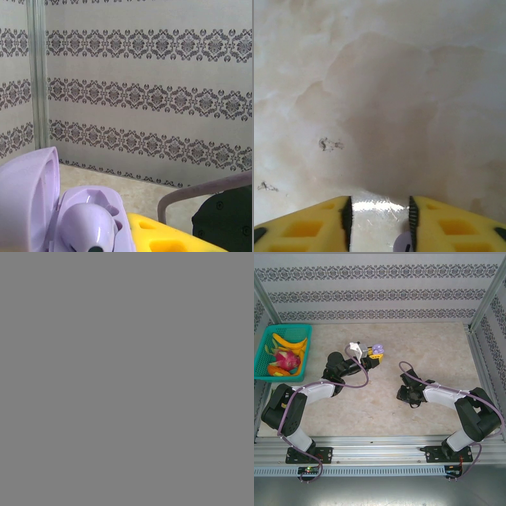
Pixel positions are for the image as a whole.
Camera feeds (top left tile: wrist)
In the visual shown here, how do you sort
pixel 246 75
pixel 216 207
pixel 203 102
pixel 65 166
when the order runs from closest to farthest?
pixel 216 207 → pixel 246 75 → pixel 203 102 → pixel 65 166

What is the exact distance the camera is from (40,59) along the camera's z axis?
0.722 m

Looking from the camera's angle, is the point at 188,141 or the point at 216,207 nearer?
the point at 216,207

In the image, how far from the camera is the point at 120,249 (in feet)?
0.217

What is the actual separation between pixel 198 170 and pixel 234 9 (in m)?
0.389

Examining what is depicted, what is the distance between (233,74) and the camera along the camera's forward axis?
0.617 metres

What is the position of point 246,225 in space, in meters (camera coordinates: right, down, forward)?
(0.077, 0.064, 0.171)

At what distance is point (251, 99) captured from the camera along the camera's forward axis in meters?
0.622

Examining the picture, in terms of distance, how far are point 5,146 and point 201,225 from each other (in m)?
0.602

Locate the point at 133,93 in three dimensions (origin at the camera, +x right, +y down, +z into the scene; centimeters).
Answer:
(1.9, -8.6, 69.4)

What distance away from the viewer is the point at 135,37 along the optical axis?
652 millimetres

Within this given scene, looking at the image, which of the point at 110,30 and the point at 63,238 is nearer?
the point at 63,238

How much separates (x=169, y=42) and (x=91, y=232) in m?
0.625

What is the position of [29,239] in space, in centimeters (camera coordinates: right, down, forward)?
(-2.4, 2.8, 5.8)

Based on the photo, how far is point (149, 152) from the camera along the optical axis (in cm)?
72.7

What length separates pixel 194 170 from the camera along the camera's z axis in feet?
2.311

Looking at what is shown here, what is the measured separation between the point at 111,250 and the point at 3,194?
0.032 metres

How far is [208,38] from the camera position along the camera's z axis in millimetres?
611

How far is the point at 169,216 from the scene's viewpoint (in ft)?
1.751

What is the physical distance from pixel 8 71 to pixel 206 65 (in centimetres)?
49.8

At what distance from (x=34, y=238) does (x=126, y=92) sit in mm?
649

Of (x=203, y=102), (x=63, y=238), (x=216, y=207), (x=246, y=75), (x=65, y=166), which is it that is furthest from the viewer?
(x=65, y=166)

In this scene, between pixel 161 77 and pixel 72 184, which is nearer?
pixel 72 184
